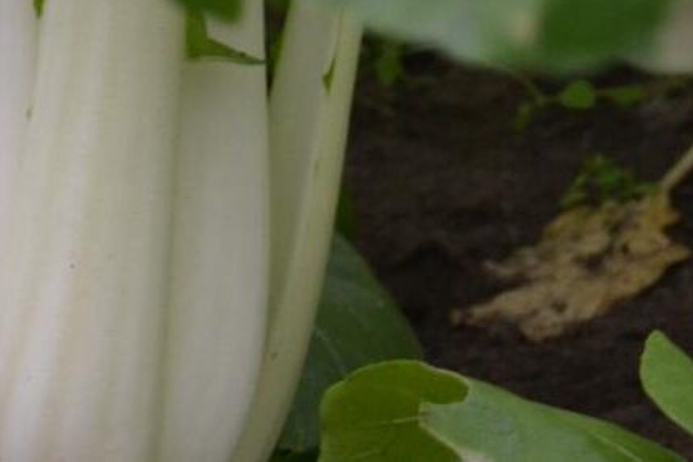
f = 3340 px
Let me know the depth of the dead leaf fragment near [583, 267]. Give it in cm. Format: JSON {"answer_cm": 83.5}
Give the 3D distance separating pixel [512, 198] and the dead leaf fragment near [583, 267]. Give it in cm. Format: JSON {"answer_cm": 4.5}
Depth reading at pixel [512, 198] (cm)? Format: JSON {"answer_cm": 87.4}
